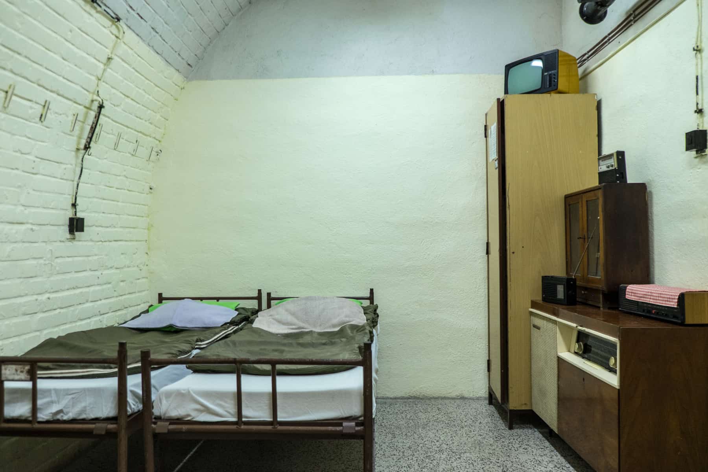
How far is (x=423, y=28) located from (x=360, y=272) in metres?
2.09

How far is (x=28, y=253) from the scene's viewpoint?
247cm

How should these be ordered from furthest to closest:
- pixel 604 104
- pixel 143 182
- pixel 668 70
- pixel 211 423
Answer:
1. pixel 143 182
2. pixel 604 104
3. pixel 668 70
4. pixel 211 423

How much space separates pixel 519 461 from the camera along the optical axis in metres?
2.44

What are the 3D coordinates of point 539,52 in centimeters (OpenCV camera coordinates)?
(150, -149, 357)

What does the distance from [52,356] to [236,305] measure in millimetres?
1392

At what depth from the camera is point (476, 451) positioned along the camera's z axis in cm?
257

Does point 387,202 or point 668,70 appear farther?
point 387,202

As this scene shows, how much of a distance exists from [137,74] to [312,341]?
222 centimetres

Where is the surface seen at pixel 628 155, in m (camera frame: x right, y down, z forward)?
(1.68, -0.49, 2.70)

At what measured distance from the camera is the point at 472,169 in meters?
3.55

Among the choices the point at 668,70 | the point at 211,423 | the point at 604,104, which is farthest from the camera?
the point at 604,104

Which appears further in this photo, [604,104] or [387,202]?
[387,202]

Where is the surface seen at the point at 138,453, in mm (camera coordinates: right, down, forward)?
(-1288, 1298, 2631)

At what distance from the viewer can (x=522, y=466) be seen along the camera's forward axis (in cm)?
239

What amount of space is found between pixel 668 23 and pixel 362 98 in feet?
6.75

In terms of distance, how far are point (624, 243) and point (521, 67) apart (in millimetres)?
1502

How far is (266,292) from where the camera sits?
3.62 meters

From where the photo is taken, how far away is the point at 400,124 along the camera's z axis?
3611 millimetres

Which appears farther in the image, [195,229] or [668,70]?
[195,229]

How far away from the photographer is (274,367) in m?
1.85

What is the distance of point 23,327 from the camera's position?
2.44 metres

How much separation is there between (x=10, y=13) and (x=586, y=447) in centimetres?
347
